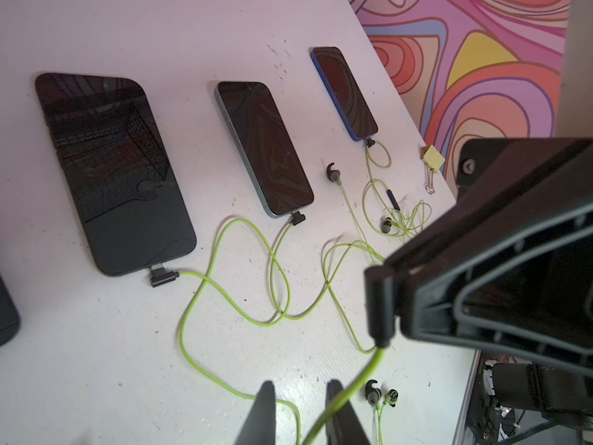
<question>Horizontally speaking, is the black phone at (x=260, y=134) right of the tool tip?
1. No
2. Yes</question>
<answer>1</answer>
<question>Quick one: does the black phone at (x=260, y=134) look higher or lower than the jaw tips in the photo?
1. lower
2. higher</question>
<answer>2</answer>
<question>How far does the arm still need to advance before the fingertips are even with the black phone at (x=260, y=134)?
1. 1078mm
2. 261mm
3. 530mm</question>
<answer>2</answer>
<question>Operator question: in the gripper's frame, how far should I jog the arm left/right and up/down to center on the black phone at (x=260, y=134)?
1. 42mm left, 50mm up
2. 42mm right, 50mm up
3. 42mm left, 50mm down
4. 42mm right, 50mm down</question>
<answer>1</answer>
